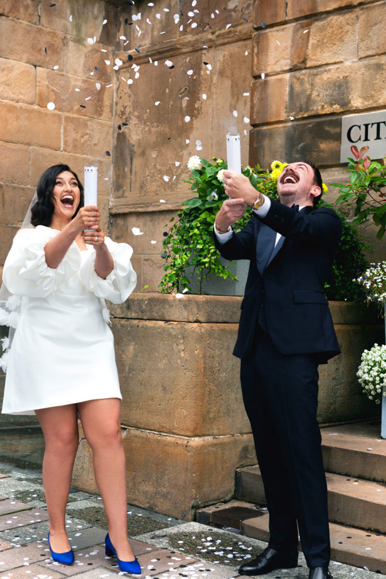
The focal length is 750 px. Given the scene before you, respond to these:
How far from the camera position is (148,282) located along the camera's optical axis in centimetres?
812

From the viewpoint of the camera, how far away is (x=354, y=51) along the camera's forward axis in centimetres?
587

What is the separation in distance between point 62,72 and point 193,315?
459 centimetres

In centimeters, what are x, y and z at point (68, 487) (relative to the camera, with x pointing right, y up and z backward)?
(-61, -97, -370)

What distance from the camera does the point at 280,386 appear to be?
3304mm

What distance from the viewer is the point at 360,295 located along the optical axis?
5.46m

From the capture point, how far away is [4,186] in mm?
7638

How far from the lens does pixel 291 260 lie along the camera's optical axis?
11.0 feet

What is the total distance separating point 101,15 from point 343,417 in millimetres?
5561

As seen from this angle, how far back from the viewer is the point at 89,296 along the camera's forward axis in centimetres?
371

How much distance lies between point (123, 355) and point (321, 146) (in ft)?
8.11

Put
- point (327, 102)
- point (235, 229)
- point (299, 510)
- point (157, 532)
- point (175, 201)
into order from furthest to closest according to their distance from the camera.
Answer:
point (175, 201), point (327, 102), point (235, 229), point (157, 532), point (299, 510)

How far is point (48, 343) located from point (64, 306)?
198mm

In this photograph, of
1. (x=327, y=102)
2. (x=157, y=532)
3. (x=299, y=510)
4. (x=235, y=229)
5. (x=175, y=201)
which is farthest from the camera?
(x=175, y=201)

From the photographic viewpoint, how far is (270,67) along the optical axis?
6414 mm

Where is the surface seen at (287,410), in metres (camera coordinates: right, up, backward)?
(0.41, -0.53, -3.29)

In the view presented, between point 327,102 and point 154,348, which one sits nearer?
point 154,348

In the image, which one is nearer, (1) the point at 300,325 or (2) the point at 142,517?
(1) the point at 300,325

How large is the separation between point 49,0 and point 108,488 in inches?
239

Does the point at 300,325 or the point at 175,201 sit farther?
the point at 175,201

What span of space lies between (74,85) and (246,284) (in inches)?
214

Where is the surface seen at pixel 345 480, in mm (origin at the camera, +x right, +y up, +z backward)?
(873, -1094, -4311)

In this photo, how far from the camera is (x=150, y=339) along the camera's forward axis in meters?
4.69
